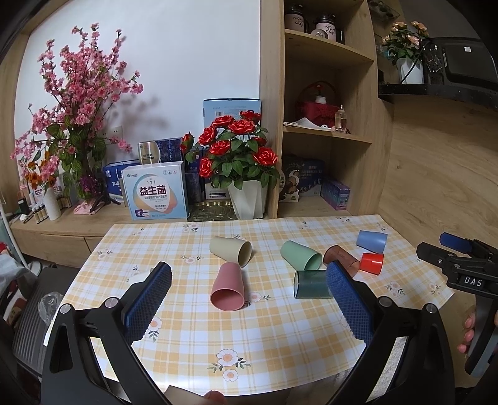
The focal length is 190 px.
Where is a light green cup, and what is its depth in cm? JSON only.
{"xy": [301, 258], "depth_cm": 45.3}
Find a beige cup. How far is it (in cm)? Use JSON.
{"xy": [236, 250], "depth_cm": 47.5}
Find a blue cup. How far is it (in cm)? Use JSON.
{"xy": [370, 241], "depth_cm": 53.0}
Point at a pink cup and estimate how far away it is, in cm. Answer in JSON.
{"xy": [227, 298], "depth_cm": 38.9}
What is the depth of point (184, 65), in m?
0.74
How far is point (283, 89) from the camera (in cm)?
53.9
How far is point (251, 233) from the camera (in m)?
0.66
